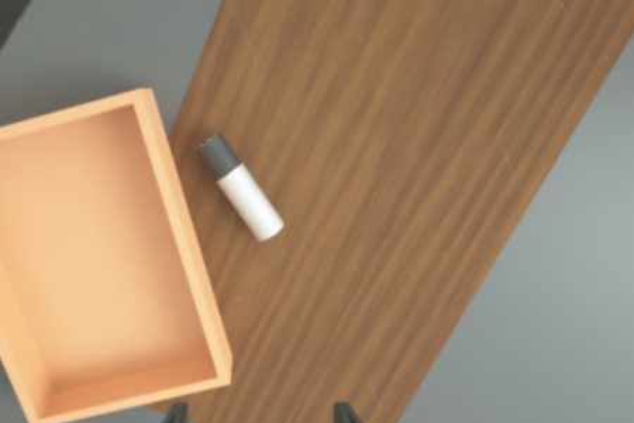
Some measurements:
Q: After going 7.7 cm forward, am I still short of the battery located at (x=240, y=186)?
A. No
B. Yes
A: B
Q: How much left-right adjustment before the fingers are lined up with the tray located at (x=82, y=258)?
A. left by 11 cm
B. right by 11 cm
A: A
Q: How far are the fingers' ends from the spot at pixel (x=255, y=14)?
A. 204 cm
B. 48 cm
C. 24 cm
D. 99 cm
A: C
Q: Work out how the tool tip must move in its own frame to touch the spot at pixel (x=51, y=34).
A. right by 11 cm, up by 11 cm and forward by 20 cm
B. left by 11 cm, up by 11 cm and forward by 20 cm
C. left by 11 cm, down by 11 cm and forward by 20 cm
D. right by 11 cm, down by 11 cm and forward by 20 cm
A: B
Q: How far sideways must you move the gripper to be aligned with the battery located at (x=240, y=186)?
A: Left by 1 cm.
Q: Along the gripper's axis, how far is the tray located at (x=82, y=258) ahead of the jaws?
A. 42 cm
B. 20 cm
A: B
